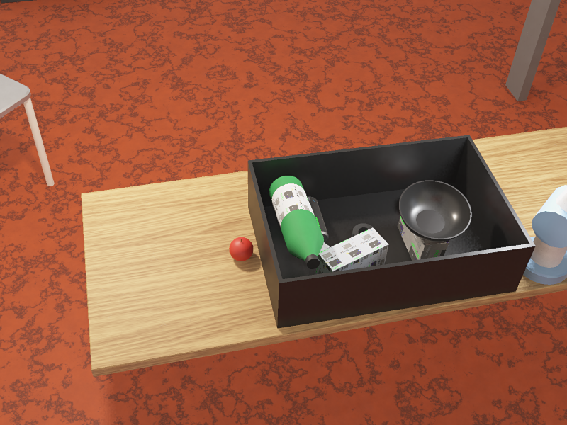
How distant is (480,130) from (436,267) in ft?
5.701

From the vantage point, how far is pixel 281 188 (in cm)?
178.3

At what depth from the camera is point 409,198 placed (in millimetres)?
1769

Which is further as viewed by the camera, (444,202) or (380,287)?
(444,202)

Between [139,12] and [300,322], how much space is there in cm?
263.3

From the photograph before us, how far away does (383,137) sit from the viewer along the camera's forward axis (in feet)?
10.306

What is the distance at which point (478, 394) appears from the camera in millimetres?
2275

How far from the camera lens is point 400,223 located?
6.120ft

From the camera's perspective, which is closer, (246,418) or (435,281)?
(435,281)

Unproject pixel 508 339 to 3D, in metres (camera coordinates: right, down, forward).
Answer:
(0.765, 0.432, 2.422)

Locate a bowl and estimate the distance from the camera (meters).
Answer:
(434, 210), 1.781 meters

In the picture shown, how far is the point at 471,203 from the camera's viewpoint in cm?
192.2

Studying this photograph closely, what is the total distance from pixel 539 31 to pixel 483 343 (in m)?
1.470

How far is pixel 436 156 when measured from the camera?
1.924m

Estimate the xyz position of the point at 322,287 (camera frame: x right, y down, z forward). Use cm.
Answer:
(8.7, 16.6, 157.9)

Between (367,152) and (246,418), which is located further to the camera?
(246,418)

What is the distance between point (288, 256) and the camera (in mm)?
1807

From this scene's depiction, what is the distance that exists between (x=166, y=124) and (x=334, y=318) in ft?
5.685
